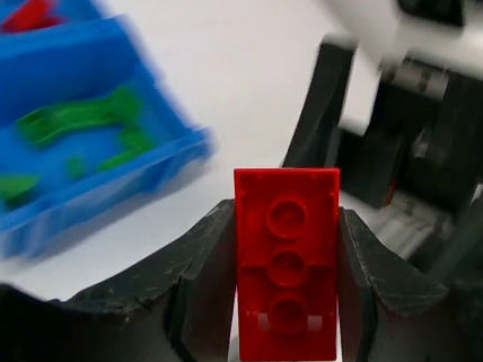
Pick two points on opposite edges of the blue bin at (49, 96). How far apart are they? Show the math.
Real span ≈ 17.8 cm
Edges: (17, 36), (110, 208)
Apparent span = sqrt((110 - 17)^2 + (208 - 36)^2) = 196 px
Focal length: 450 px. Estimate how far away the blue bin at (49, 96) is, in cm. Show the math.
Depth = focal length * real span / apparent span = 450 * 17.8 / 196 = 40.9 cm
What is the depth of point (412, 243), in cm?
26.7
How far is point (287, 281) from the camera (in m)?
0.13
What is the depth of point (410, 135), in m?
0.26
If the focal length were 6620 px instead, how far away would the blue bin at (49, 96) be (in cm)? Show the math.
Depth = focal length * real span / apparent span = 6620 * 17.8 / 196 = 601.2 cm
